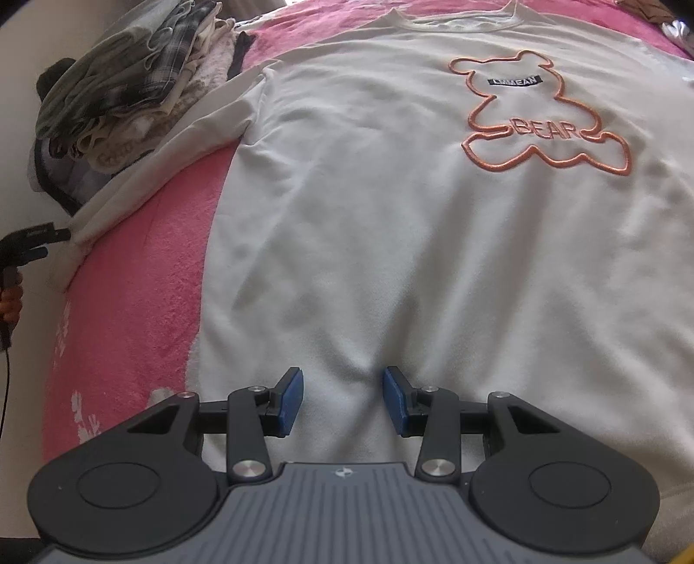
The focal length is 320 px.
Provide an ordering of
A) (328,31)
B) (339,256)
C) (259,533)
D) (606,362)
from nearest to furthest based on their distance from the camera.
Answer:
(259,533) → (606,362) → (339,256) → (328,31)

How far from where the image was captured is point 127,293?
24.6cm

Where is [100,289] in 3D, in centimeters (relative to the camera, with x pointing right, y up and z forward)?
(-26.1, 0.8, 27.3)

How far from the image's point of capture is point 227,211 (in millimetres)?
218

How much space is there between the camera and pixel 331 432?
0.144 m

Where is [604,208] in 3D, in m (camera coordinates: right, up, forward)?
(0.140, 0.048, 0.128)

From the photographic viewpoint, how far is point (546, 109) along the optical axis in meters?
0.168

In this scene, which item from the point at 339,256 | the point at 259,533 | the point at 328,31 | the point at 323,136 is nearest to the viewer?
the point at 259,533

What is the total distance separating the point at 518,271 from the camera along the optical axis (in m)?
0.137

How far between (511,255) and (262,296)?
0.137 m

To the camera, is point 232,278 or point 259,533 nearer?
point 259,533

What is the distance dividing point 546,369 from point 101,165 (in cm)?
59.2

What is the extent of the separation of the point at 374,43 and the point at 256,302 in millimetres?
317

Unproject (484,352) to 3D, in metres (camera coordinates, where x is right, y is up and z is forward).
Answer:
(0.061, -0.024, 0.133)

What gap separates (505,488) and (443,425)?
0.026 metres

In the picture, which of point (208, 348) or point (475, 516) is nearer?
point (475, 516)

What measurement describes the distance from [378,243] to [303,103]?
0.575ft

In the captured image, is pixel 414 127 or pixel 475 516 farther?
pixel 414 127

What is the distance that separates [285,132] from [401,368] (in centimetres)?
20.4

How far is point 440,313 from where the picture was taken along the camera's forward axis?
0.484 ft

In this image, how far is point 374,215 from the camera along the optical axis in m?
0.178

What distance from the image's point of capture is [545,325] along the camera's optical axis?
12.4 centimetres

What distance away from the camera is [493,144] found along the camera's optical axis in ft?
0.541
